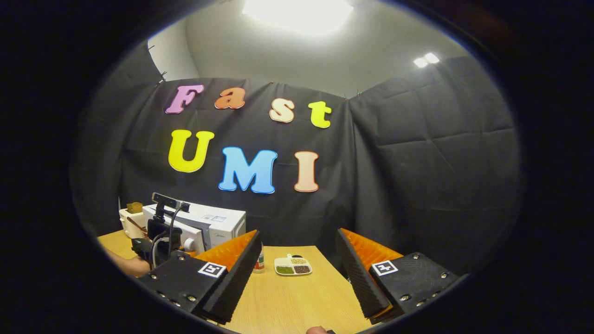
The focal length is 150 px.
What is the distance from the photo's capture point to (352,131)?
961 millimetres

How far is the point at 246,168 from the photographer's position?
866 mm

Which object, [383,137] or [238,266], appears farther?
[383,137]

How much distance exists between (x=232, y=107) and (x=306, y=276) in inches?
47.29

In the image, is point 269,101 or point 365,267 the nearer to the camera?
point 365,267

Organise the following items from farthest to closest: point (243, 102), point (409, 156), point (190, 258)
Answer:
point (243, 102) > point (409, 156) > point (190, 258)

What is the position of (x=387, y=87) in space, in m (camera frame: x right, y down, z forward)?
(0.614, -0.638, 0.721)

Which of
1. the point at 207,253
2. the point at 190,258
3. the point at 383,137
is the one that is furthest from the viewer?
the point at 383,137

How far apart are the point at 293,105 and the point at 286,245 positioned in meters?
1.103

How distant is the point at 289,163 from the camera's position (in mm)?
920

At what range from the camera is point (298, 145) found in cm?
95.4

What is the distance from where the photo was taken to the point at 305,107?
40.55 inches

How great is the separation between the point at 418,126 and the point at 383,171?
0.348 meters

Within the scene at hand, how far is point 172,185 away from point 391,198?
1338 millimetres

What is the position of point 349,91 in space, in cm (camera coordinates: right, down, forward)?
(59.6, -101.8, 139.0)

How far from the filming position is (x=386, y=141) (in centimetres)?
69.6

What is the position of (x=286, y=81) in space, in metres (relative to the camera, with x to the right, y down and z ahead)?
(-0.105, -1.029, 1.264)

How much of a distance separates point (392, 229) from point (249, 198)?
842 mm

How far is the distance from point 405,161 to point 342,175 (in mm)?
412

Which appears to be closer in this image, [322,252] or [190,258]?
[190,258]

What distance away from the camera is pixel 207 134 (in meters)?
0.842

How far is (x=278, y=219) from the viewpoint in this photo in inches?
33.66

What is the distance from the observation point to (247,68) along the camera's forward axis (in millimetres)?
1236
